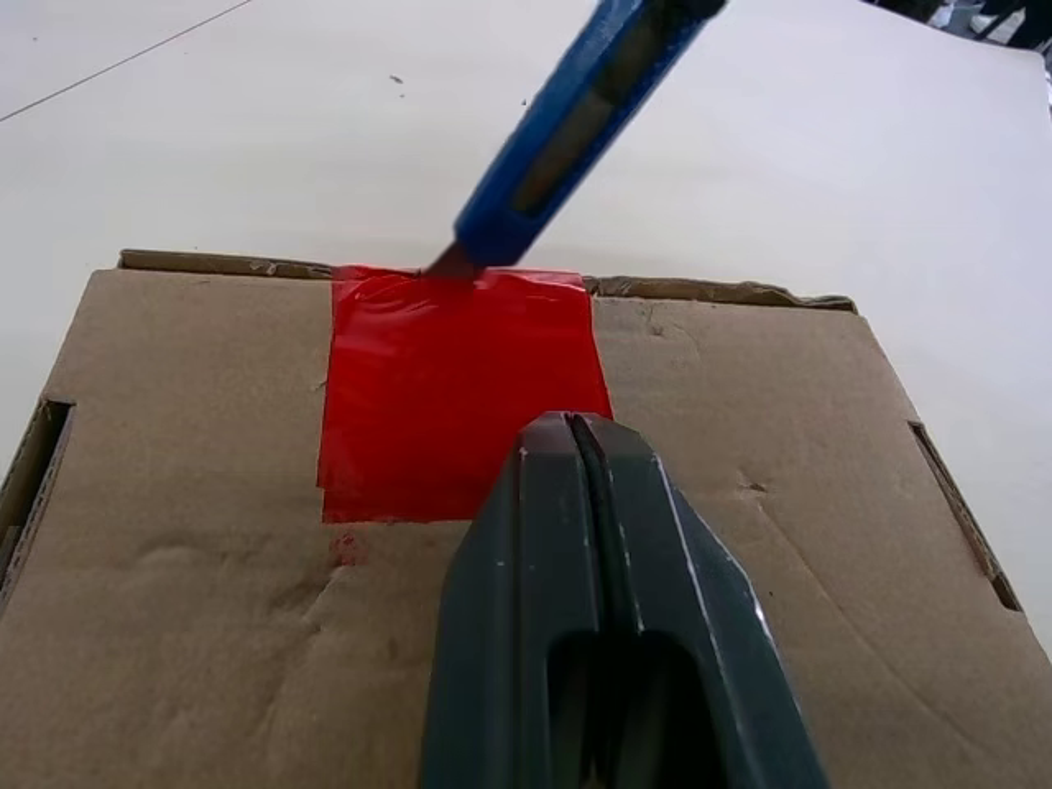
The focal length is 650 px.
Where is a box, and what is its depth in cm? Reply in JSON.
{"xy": [188, 641], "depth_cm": 7.8}
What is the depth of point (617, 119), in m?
0.10
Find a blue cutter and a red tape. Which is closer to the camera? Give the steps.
Blue cutter: pixel (633, 40), depth ≈ 8.7 cm
Red tape: pixel (444, 365), depth ≈ 11.0 cm
Comparison: 8.7 < 11.0
Closer to the camera: blue cutter
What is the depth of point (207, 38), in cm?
23.8
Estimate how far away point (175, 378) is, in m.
0.10
